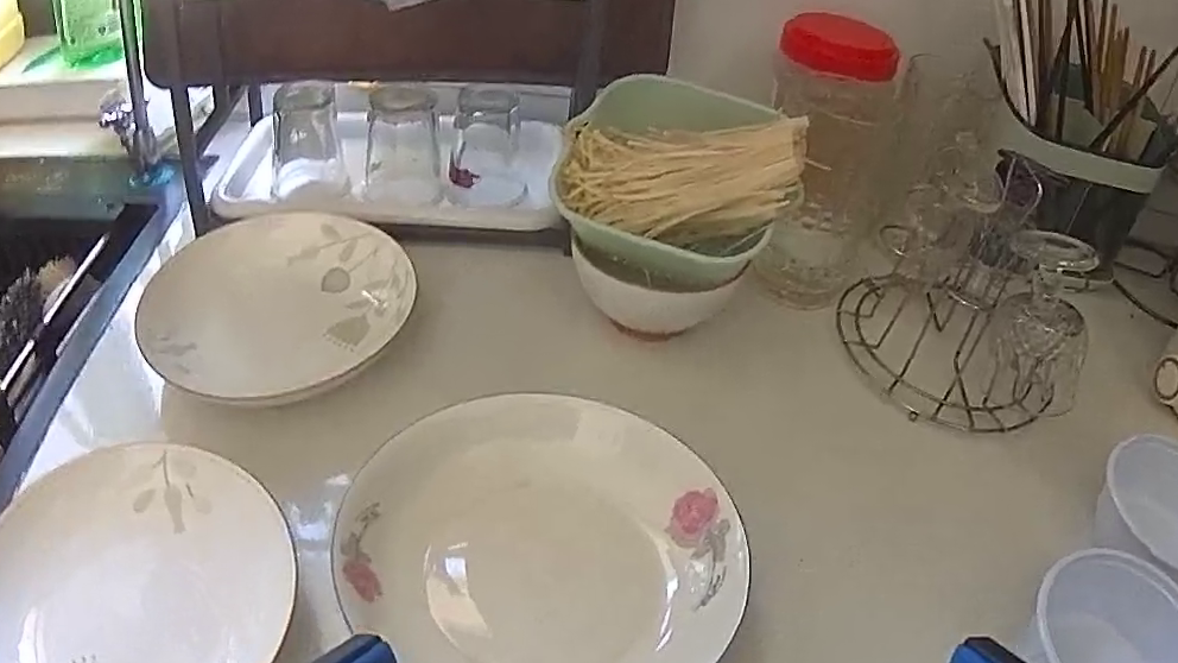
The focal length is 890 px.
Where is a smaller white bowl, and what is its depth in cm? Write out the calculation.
Pixel: (639, 307)
Edge pixels: (580, 282), (717, 312)
Size in the image = sqrt((717 - 580)^2 + (312 - 282)^2) = 140 px
Physical size: about 8.8 cm
Depth = focal length * physical size / size in the image = 890 * 8.8 / 140 = 55.9 cm
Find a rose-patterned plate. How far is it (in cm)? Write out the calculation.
Pixel: (546, 559)
Edge pixels: (334, 566), (749, 566)
Size in the image = 749 - 334 = 415 px
Physical size: about 20.3 cm
Depth = focal length * physical size / size in the image = 890 * 20.3 / 415 = 43.5 cm
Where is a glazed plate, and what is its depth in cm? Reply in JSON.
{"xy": [138, 575], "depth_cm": 40.5}
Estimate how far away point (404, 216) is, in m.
0.620
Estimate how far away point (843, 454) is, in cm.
55.2
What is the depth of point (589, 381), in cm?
55.6
